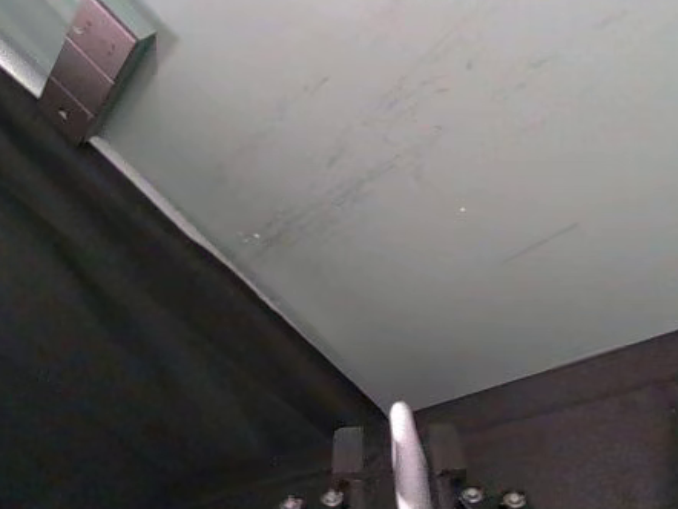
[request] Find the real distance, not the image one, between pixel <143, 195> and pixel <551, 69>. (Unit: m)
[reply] 0.662
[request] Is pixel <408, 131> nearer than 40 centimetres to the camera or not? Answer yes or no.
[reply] No
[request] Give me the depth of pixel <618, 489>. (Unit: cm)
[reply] 33.0
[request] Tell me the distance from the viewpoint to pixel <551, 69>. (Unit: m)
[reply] 0.610
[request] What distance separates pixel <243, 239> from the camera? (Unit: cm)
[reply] 98.0
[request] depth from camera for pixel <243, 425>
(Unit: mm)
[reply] 1028
